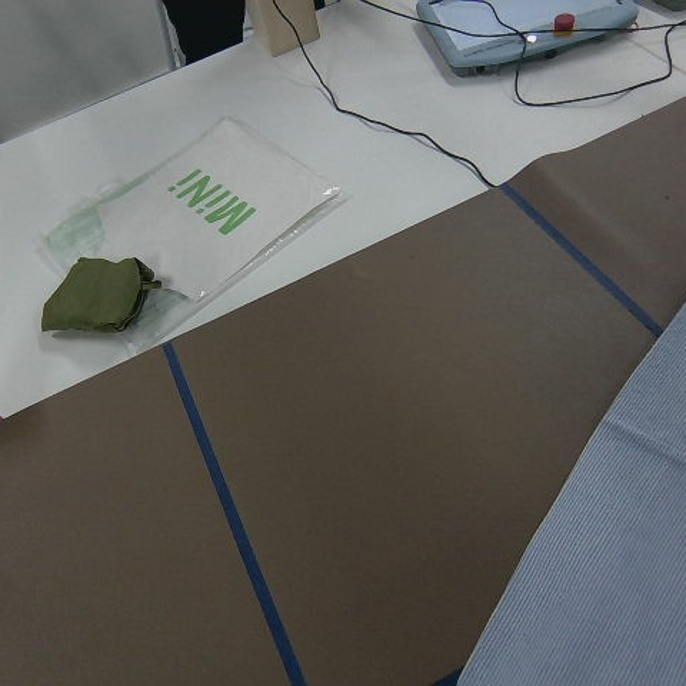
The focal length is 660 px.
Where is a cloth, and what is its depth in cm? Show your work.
Position in the image: (102, 293)
Edges: (52, 294), (145, 294)
Size in the image = 145 - 52 = 93 px
Real size ≈ 12.3 cm
Distance = focal length × real size / size in the image = 660 × 12.3 / 93 = 87.3 cm
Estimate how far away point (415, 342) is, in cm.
62.4
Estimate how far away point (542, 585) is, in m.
0.48
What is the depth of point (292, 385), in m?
0.62
